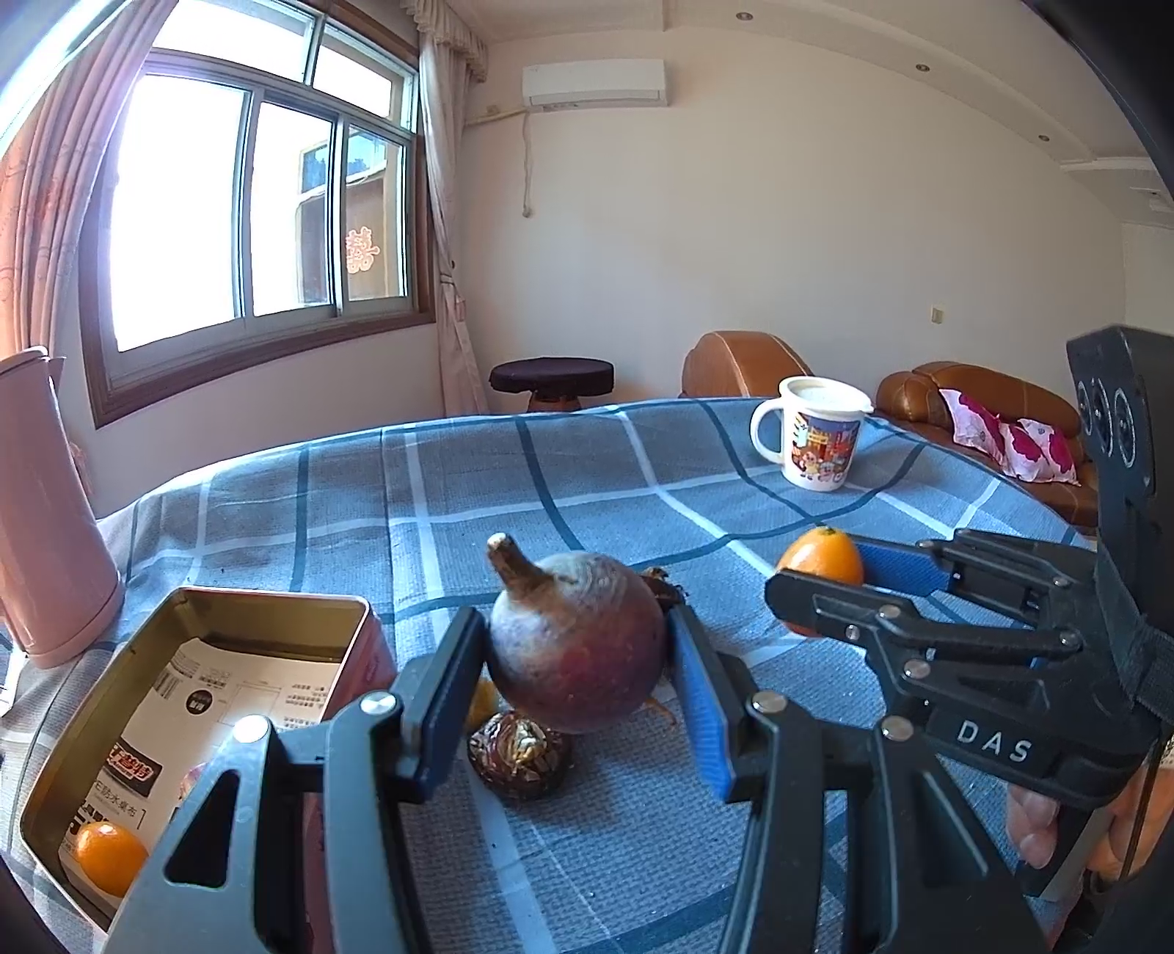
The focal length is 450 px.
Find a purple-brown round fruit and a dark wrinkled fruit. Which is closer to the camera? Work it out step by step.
Purple-brown round fruit: pixel (577, 624), depth ≈ 10.0 cm
Dark wrinkled fruit: pixel (523, 759), depth ≈ 14.7 cm
Compare the depths: 10.0 < 14.7
Closer: purple-brown round fruit
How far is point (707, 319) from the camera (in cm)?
222.3
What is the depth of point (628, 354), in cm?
238.3
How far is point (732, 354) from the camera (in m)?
1.311
